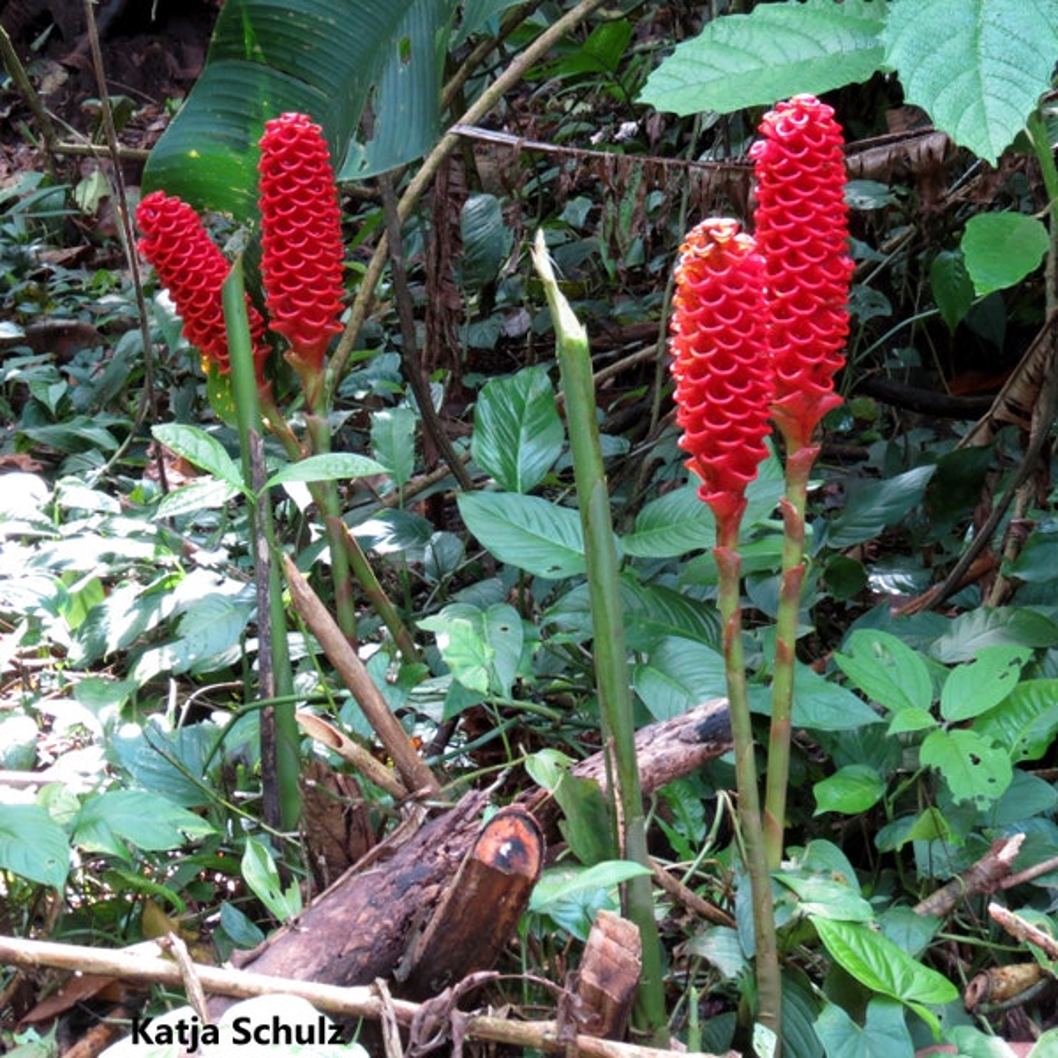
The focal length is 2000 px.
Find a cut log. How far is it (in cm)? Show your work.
Pixel: (436, 857)
Edge pixels: (210, 1005), (725, 709)
Apparent size = √((725 - 210)² + (1005 - 709)²) = 594 px
Physical size ≈ 41.9 cm
Distance from the camera = focal length · physical size / apparent size = 2000 · 41.9 / 594 = 141.1 cm
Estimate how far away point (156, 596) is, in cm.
190.1
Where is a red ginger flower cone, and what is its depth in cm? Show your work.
Pixel: (803, 258)
Edge pixels: (799, 96), (806, 441)
Apparent size = √((806 - 799)² + (441 - 96)²) = 345 px
Physical size ≈ 22.2 cm
Distance from the camera = focal length · physical size / apparent size = 2000 · 22.2 / 345 = 128.7 cm
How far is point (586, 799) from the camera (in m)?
1.381
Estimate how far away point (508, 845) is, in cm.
131.5
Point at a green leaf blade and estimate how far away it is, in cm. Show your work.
Pixel: (882, 963)
Edge pixels: (812, 919), (949, 1002)
Apparent size = √((949 - 812)² + (1002 - 919)²) = 160 px
Physical size ≈ 10.8 cm
Distance from the camera = focal length · physical size / apparent size = 2000 · 10.8 / 160 = 135.0 cm
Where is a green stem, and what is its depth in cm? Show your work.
Pixel: (610, 635)
Edge pixels: (540, 233), (660, 1044)
Apparent size = √((660 - 540)² + (1044 - 233)²) = 820 px
Physical size ≈ 53.1 cm
Distance from the camera = focal length · physical size / apparent size = 2000 · 53.1 / 820 = 129.5 cm
